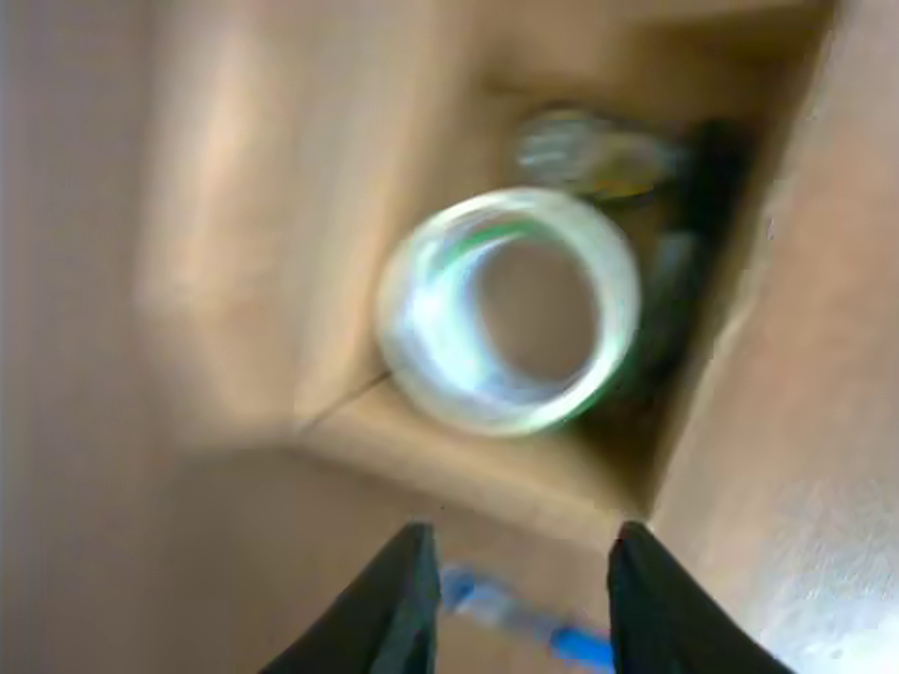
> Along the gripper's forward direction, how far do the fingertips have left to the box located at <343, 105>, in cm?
About 25.1 cm along the axis.
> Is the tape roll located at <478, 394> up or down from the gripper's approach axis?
It's down in the gripper's frame.
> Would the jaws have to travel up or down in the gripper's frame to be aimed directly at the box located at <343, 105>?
It's up.
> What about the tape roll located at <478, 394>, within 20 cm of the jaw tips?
Yes.
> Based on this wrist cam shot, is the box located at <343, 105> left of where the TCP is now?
Yes.
